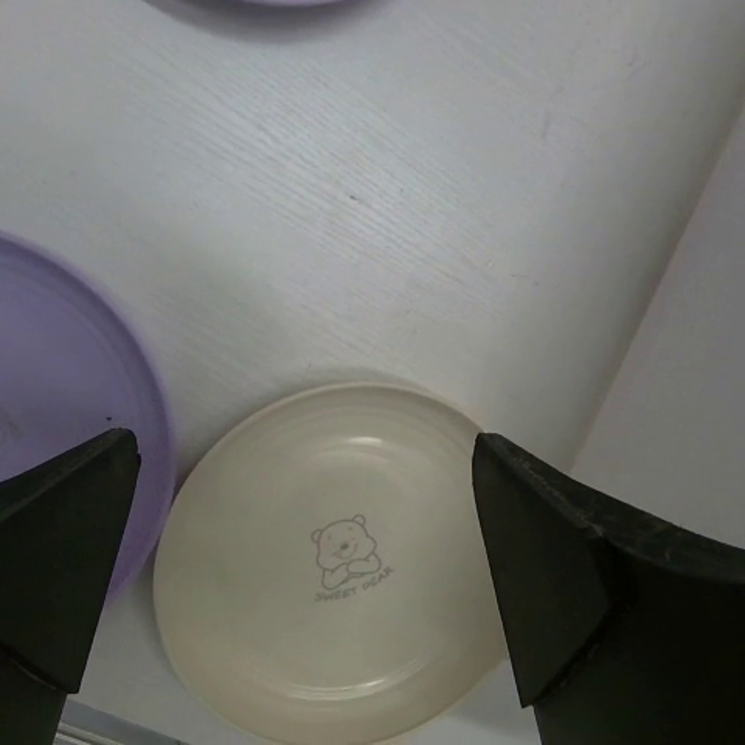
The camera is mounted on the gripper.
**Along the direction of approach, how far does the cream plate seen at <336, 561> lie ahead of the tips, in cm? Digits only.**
5

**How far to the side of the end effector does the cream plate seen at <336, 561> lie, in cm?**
right by 1

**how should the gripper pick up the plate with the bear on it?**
Close the jaws on its raised rim and lift it slowly, keeping it level.

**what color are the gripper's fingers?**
The gripper fingers are black.

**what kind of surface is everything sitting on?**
It's a whitish surface with a faint wood-grain texture.

